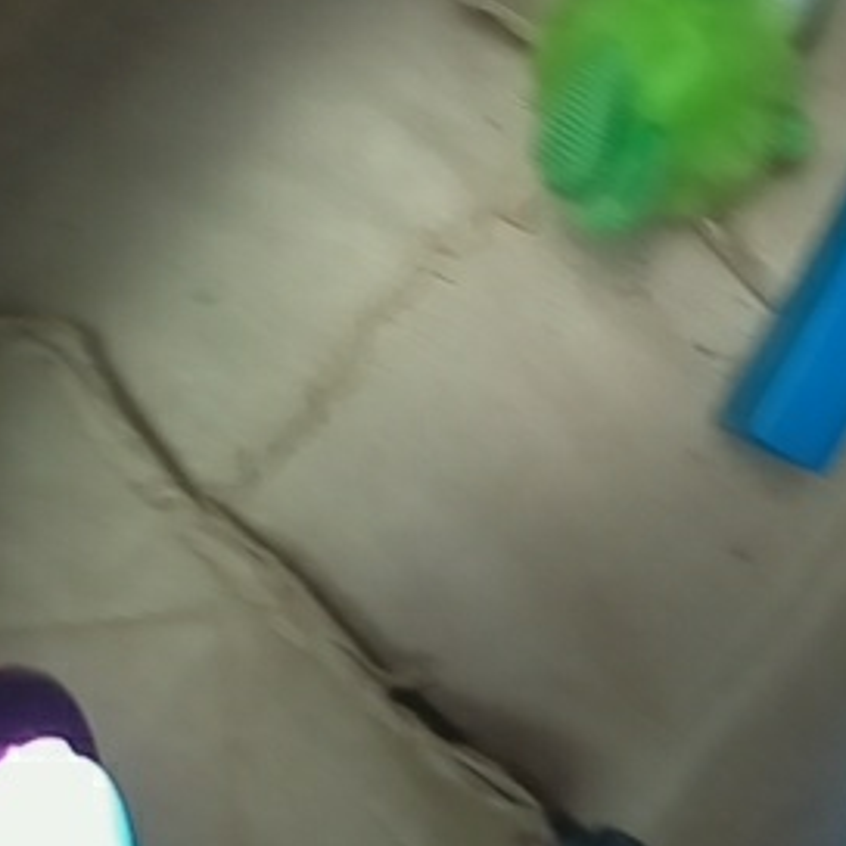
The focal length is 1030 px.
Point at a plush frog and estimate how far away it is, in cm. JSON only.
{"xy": [679, 88], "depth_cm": 16.6}
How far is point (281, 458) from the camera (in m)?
0.205
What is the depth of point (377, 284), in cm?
20.7
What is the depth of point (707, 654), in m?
0.198
